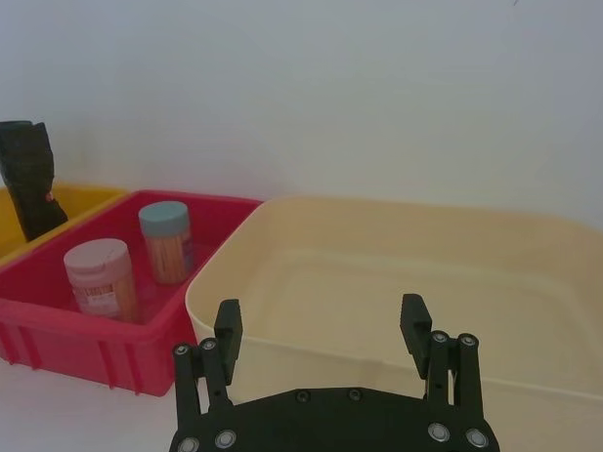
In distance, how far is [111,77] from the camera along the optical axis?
1.561 feet

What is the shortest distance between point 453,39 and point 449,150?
0.355ft

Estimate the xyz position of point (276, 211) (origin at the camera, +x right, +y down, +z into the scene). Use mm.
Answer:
(-30, -17, 448)

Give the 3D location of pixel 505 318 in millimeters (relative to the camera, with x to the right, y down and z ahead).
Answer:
(200, 91, 371)

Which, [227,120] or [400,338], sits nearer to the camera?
[400,338]

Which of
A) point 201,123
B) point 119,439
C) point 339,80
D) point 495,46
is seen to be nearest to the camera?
point 119,439

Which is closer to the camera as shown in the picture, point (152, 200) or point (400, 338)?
point (400, 338)

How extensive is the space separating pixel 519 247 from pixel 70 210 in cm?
57.1

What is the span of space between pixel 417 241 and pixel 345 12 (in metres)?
0.255

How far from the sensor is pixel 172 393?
0.999ft

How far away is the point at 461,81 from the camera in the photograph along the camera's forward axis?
369mm

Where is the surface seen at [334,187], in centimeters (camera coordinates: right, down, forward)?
(4.0, -4.6, 46.4)

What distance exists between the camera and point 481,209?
0.414 m

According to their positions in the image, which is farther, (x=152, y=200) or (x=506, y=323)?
(x=152, y=200)

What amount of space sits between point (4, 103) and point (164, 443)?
0.521 m

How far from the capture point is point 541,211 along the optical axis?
15.86 inches

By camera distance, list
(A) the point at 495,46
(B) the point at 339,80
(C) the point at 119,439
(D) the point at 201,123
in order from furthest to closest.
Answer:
(D) the point at 201,123
(B) the point at 339,80
(A) the point at 495,46
(C) the point at 119,439

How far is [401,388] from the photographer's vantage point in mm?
200

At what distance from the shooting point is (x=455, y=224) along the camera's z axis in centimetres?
42.9

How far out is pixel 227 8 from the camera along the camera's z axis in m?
0.401

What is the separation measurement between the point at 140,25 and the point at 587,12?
44.3 cm

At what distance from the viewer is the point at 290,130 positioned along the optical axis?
44.6cm

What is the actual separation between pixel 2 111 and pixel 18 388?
1.375 ft
